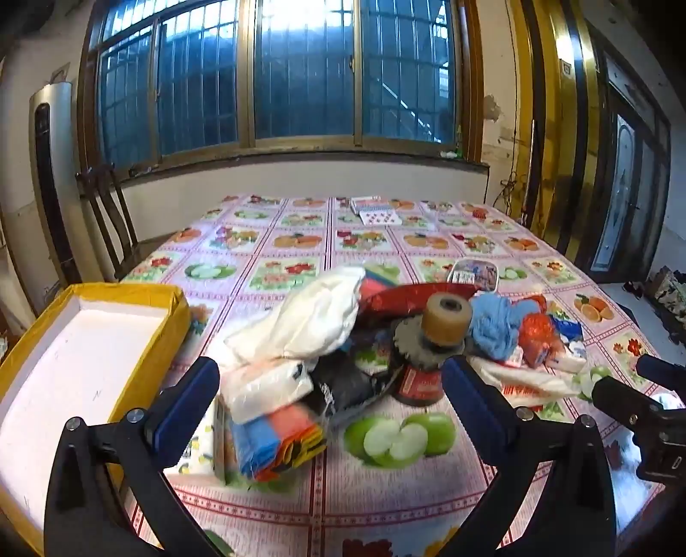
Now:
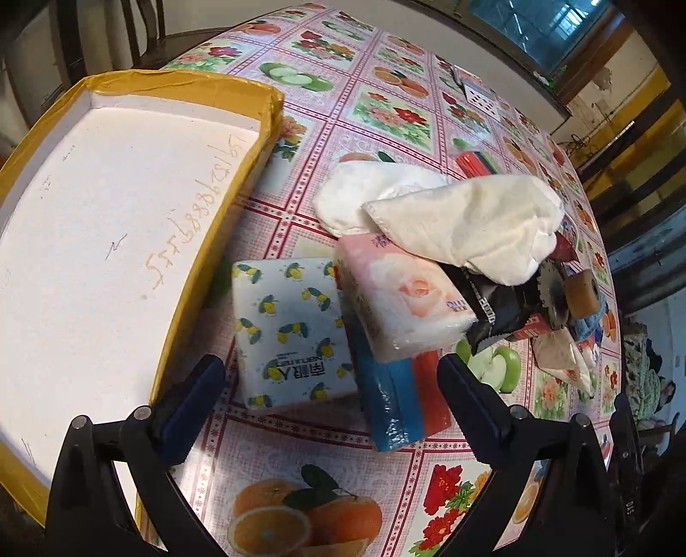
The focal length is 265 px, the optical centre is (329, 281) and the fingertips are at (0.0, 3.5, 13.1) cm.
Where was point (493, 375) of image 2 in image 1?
[406, 444]
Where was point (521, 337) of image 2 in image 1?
[434, 397]
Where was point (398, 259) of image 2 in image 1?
[246, 369]
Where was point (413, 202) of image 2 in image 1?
[250, 328]
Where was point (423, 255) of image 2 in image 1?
[260, 359]
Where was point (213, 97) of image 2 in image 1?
[149, 301]
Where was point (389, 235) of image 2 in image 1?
[243, 357]
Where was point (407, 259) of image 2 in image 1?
[252, 366]
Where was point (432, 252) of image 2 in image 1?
[263, 354]
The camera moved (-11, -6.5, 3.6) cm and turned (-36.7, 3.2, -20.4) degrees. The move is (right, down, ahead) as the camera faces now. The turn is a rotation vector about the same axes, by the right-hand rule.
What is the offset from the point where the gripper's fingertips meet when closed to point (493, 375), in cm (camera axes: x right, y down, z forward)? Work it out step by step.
Match in image 1: (406, 444)
Lens distortion: too large to triangulate
Depth ≈ 17.4 cm
Right of the camera ≈ 13.2 cm
Down from the camera ≈ 7.7 cm
From the fingertips = (right, down, depth) - fingertips = (13.2, 7.7, 17.4) - (0.0, 3.5, 13.1) = (13.2, 4.2, 4.3) cm
Between the fingers? no
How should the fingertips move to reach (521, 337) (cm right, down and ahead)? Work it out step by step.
Match in image 1: (434, 397)
Lens distortion: too large to triangulate
Depth ≈ 17.6 cm
Right of the camera ≈ 16.1 cm
Down from the camera ≈ 4.8 cm
From the fingertips = (right, down, depth) - fingertips = (16.1, 4.8, 17.6) - (0.0, 3.5, 13.1) = (16.1, 1.3, 4.5) cm
Between the fingers? no
